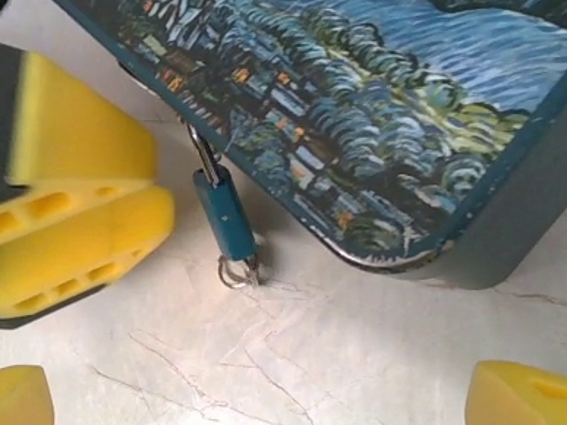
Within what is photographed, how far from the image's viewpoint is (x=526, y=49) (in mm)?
90

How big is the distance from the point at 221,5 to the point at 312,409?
11.8 centimetres

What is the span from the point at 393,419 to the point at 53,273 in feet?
0.353

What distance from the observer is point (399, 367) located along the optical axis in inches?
6.50

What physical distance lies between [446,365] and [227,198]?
3.03 inches

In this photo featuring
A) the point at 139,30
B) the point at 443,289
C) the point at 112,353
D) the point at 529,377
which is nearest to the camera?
the point at 529,377

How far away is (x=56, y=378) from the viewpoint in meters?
0.227

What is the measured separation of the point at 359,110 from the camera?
10.2cm

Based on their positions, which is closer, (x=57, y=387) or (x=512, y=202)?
(x=512, y=202)

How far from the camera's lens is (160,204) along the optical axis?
0.183 m

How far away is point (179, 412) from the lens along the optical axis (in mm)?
197

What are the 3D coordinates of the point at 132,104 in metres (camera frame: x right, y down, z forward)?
(-0.063, -0.045, 0.234)

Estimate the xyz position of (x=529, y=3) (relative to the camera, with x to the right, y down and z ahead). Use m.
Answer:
(0.039, -0.033, 0.091)

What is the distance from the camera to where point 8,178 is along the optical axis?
118 mm

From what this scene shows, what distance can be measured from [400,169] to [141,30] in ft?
0.242

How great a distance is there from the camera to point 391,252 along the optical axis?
0.097 meters

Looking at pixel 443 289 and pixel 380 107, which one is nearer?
pixel 380 107

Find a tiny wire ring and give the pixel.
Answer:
(235, 277)
